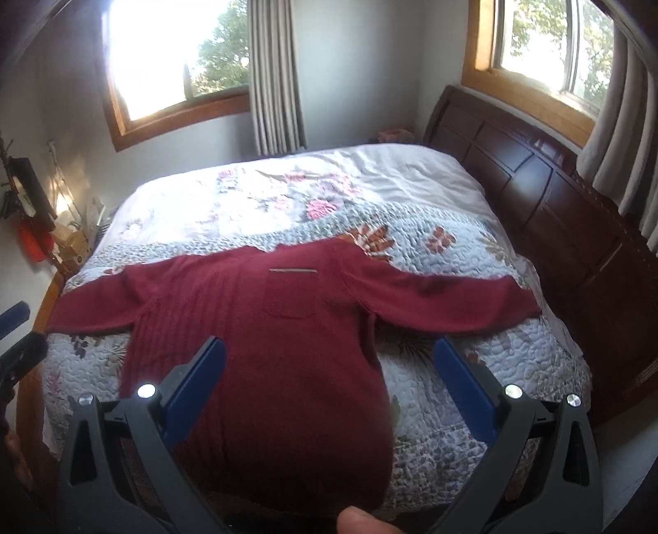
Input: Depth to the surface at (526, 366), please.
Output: Maybe 345 mm.
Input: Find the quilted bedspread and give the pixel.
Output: (452, 246)
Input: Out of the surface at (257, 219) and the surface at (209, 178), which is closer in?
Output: The surface at (257, 219) sits closer.
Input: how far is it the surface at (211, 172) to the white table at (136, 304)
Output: No white table in view, so I can't say.
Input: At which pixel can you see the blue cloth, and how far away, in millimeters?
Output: This photo doesn't show any blue cloth.
